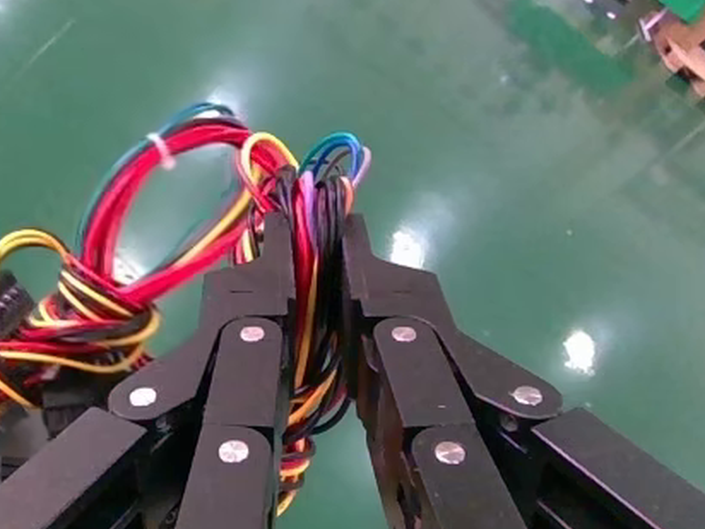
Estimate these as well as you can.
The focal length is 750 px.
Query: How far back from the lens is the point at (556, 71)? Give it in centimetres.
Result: 392.6 centimetres
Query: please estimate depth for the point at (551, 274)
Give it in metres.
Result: 2.741 metres
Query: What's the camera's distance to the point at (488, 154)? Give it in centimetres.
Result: 297.5 centimetres
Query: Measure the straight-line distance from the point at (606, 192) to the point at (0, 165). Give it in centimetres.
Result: 265.0 centimetres
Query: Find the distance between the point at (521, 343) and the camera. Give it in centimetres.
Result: 238.0 centimetres
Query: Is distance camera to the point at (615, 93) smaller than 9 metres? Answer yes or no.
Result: Yes
